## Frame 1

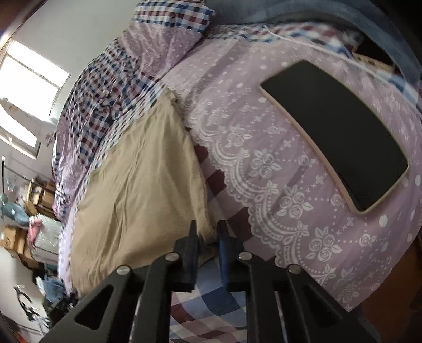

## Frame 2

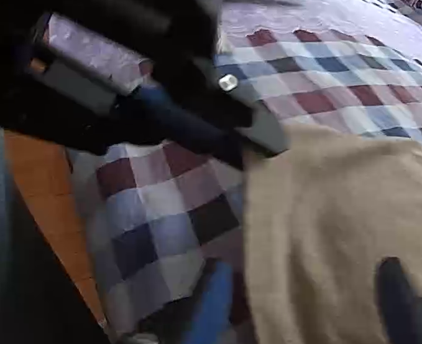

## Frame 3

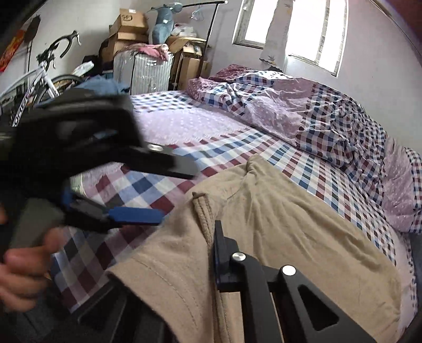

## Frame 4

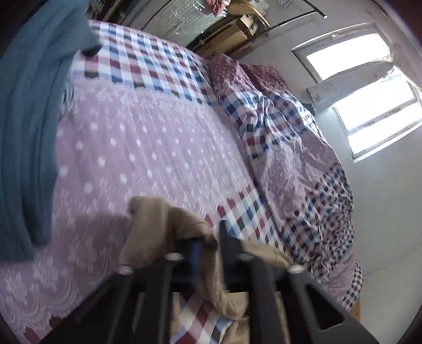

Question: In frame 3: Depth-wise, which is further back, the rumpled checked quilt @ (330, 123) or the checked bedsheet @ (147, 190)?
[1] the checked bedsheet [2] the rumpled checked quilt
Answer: [2]

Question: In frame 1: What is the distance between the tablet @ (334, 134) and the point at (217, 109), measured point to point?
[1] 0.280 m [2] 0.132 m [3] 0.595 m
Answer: [2]

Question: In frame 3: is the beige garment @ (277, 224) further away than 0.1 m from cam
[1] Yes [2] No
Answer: [1]

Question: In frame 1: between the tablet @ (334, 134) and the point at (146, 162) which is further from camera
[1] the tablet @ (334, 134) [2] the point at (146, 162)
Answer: [2]

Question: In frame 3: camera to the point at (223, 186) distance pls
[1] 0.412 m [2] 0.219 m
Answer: [2]

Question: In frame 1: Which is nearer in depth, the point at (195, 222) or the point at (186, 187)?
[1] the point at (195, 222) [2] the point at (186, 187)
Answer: [1]

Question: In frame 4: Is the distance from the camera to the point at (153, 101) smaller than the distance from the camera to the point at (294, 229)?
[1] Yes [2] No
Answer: [1]

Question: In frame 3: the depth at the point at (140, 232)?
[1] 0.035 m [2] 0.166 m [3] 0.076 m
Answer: [2]

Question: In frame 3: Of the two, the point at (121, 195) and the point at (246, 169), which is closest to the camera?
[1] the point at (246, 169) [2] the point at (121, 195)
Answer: [2]

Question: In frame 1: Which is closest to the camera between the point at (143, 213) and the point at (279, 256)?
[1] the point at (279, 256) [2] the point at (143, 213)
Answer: [1]

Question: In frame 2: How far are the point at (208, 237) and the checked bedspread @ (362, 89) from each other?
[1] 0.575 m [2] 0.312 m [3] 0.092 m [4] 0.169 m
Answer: [4]

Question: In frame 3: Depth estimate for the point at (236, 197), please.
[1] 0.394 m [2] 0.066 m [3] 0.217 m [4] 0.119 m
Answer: [3]

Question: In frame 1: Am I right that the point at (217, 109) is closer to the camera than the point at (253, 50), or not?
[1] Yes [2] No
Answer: [1]

